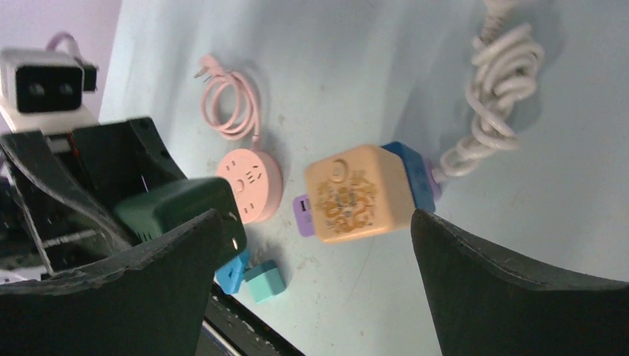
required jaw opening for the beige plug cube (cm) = 7.1
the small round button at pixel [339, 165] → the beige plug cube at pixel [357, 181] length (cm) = 1.7
